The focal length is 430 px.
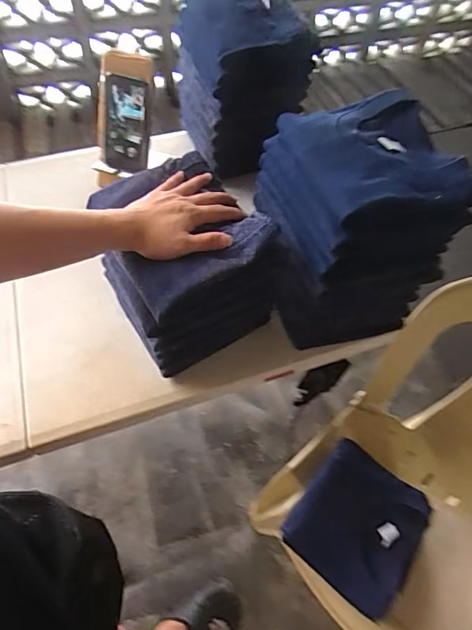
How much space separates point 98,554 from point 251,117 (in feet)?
2.481

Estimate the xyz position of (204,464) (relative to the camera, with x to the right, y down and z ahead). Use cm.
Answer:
(-10.1, 46.5, 139.7)

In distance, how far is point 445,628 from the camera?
80.0cm

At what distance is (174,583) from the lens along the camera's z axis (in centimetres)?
123.3

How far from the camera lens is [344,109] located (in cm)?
56.7

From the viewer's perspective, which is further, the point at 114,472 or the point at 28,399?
the point at 114,472

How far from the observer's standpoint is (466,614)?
2.641 ft

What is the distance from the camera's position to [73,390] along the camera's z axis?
650 mm

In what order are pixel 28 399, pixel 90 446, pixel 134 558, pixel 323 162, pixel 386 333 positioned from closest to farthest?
pixel 323 162 < pixel 28 399 < pixel 386 333 < pixel 134 558 < pixel 90 446

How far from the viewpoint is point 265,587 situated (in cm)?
124.6

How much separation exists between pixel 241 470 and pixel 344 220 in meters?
1.101

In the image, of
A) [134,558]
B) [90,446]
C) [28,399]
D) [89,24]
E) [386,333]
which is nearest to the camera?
[28,399]

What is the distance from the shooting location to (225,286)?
52.5cm

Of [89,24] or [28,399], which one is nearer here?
[28,399]

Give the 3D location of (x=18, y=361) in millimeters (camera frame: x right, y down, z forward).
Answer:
(-343, 73, 673)

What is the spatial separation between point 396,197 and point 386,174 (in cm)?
3.7

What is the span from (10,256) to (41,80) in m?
2.497

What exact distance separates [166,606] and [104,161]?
1139 millimetres

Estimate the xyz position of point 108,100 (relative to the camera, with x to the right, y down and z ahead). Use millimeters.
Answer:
(-238, -401, 760)

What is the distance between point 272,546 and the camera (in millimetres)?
1287

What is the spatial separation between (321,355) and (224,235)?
289 millimetres

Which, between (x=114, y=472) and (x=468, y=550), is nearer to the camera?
(x=468, y=550)

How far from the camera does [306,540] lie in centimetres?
80.1
